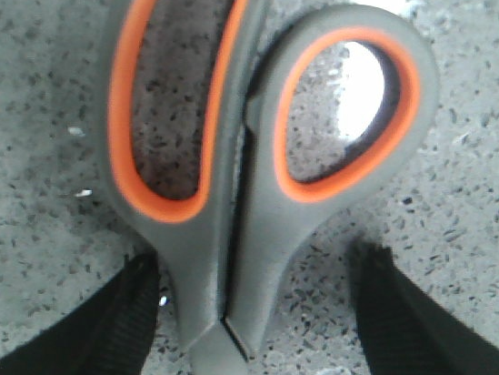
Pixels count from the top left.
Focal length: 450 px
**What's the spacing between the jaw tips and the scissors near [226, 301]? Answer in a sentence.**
Distance from the claw tips to the scissors near [226, 301] is estimated at 0.4 inches.

